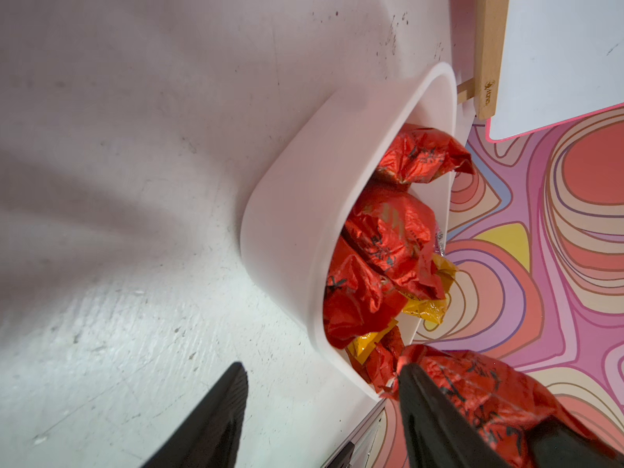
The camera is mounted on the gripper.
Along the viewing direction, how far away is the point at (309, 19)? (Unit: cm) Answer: The z-distance from the camera to the point at (309, 19) is 13.7 centimeters.
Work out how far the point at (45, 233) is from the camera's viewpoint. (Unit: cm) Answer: From the viewpoint of this photo, the point at (45, 233) is 8.4 centimeters away.
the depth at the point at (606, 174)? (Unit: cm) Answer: As far as I can tell, the point at (606, 174) is 46.5 centimeters from the camera.
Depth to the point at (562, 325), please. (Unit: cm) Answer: The point at (562, 325) lies at roughly 47.1 centimeters from the camera.
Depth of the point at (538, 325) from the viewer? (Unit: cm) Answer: The point at (538, 325) is at a depth of 49.1 centimeters.
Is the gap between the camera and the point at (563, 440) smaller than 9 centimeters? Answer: Nope
